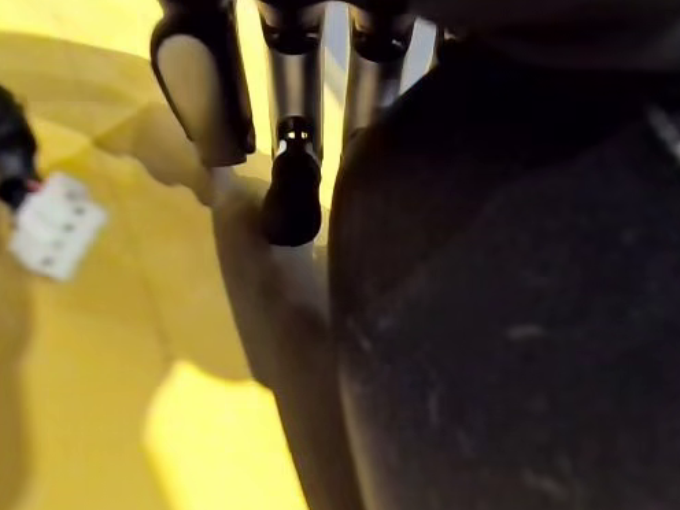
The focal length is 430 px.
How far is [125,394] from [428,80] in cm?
7.0

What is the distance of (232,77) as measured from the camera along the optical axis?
0.302 ft

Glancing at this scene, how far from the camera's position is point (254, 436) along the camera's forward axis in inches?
3.20

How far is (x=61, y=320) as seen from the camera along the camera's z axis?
0.071 metres

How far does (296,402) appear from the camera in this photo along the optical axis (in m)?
0.093

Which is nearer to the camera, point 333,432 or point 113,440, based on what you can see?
point 113,440

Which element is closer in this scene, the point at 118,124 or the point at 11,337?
the point at 11,337

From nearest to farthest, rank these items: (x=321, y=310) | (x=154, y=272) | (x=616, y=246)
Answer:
(x=616, y=246)
(x=154, y=272)
(x=321, y=310)

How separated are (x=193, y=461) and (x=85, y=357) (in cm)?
2.6

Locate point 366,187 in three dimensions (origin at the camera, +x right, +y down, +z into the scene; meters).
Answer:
(0.005, -0.012, 0.076)

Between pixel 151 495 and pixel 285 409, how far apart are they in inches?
1.20

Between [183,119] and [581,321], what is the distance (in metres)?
0.093

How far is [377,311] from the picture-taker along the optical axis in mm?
64

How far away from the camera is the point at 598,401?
0.048 meters

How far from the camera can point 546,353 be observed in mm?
51

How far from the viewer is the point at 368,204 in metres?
0.075

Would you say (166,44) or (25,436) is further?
(166,44)

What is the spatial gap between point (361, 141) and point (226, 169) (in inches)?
2.30

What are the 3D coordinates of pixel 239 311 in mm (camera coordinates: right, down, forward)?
(-24, 14, 100)

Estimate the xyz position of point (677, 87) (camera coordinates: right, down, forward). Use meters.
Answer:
(0.033, -0.016, 0.044)

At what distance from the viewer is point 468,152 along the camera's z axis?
0.057 meters

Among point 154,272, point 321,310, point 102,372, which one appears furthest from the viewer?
point 321,310

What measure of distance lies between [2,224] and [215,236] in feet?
0.148
